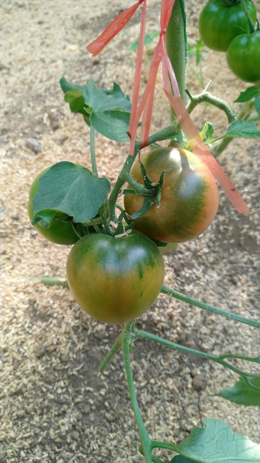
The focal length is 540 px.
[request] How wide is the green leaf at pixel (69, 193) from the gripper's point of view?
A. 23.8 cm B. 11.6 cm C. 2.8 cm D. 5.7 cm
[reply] D
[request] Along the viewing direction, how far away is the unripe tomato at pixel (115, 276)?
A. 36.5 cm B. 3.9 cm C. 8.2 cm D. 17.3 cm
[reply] A
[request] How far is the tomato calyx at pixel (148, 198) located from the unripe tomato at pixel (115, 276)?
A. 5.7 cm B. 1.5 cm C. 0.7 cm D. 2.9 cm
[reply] A
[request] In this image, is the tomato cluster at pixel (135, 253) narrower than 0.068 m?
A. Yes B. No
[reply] B
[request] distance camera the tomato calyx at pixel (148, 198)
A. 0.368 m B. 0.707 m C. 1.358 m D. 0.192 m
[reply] A
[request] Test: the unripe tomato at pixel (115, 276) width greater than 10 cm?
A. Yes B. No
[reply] B
